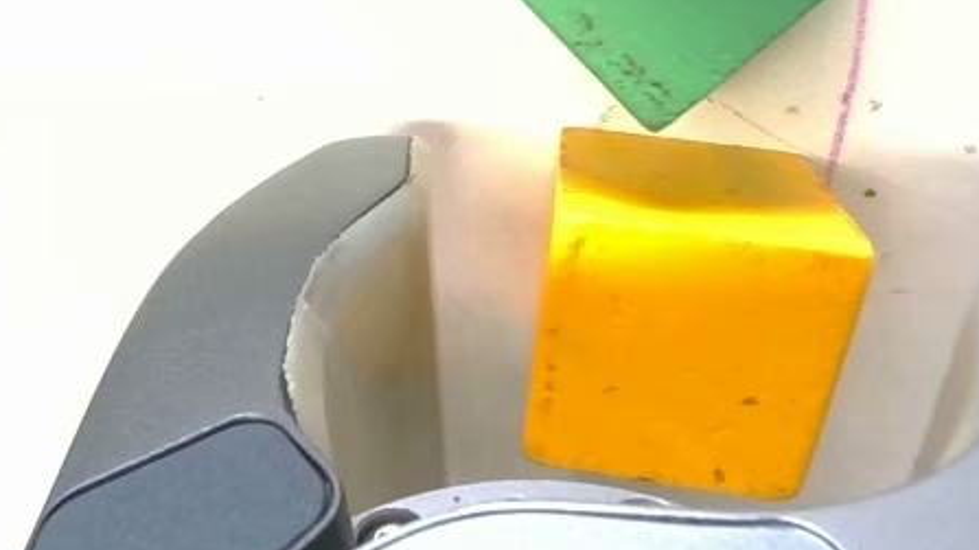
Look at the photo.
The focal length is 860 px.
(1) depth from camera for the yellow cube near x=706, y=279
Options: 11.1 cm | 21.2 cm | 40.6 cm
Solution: 11.1 cm
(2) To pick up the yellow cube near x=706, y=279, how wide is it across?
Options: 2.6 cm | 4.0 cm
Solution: 4.0 cm
